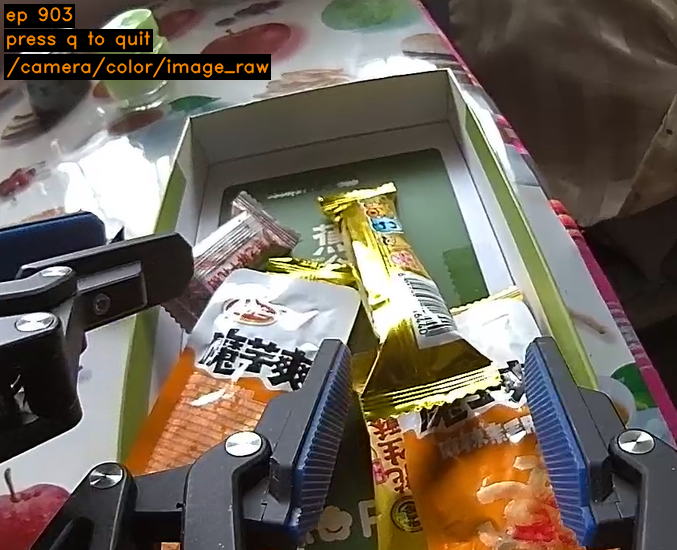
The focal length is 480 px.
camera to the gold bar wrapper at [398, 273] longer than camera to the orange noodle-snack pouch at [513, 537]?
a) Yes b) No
a
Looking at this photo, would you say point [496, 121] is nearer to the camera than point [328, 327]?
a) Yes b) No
b
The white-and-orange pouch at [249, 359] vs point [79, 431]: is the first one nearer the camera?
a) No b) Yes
b
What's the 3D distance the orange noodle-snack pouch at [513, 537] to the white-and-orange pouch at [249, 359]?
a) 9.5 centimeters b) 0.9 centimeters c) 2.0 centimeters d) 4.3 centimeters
a
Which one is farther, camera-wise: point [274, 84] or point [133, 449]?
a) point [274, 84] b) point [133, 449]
a
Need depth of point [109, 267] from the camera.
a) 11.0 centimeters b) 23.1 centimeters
a
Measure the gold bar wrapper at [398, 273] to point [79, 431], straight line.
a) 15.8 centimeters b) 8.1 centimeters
a
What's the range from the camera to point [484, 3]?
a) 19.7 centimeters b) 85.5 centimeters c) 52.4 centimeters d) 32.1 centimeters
c
